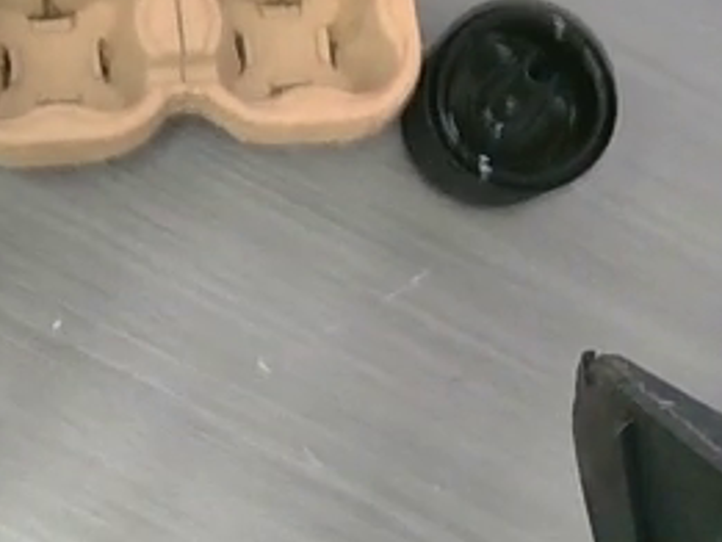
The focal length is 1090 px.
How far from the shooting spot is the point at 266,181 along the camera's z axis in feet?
1.716

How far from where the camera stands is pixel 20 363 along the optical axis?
0.478 m

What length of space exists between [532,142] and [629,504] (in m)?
0.378

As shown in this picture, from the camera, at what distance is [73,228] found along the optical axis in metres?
0.496

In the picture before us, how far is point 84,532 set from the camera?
1.539 ft

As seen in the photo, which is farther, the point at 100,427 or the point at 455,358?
the point at 455,358

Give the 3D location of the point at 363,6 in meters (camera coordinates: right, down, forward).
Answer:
(0.000, -0.121, 0.497)

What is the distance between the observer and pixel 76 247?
495 millimetres

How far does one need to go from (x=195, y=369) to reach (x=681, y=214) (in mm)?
265

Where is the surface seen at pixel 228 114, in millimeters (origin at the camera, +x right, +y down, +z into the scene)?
(-58, -67, 461)

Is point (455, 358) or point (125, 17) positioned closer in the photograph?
point (125, 17)

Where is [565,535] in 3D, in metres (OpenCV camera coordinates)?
(0.096, 0.125, 0.522)

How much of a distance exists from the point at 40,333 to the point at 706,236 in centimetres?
34.0

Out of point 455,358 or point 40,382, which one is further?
point 455,358

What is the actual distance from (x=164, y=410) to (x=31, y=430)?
59mm

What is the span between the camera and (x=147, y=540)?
1.558 ft

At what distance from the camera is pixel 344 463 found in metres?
0.503

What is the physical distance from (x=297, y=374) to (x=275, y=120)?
12.2 cm

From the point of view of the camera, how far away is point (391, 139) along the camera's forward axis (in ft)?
1.784

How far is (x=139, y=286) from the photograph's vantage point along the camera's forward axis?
19.60 inches

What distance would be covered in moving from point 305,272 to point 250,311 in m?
0.033
